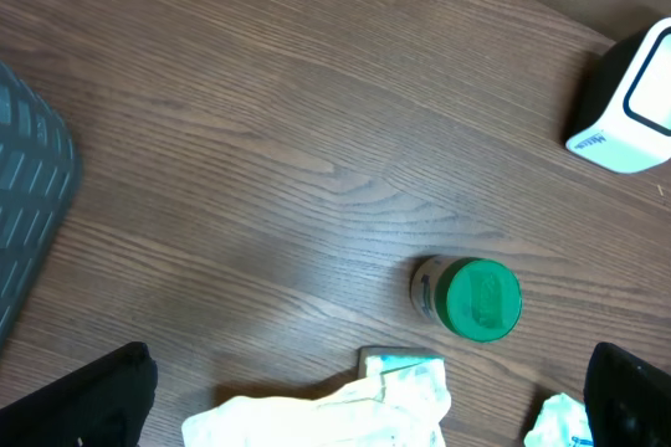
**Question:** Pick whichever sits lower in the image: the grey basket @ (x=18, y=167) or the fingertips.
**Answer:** The fingertips

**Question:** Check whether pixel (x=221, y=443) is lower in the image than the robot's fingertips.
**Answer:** Yes

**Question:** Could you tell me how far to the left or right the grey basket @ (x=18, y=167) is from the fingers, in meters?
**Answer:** Left 0.191 m

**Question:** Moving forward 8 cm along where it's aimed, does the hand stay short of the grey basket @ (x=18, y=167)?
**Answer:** Yes

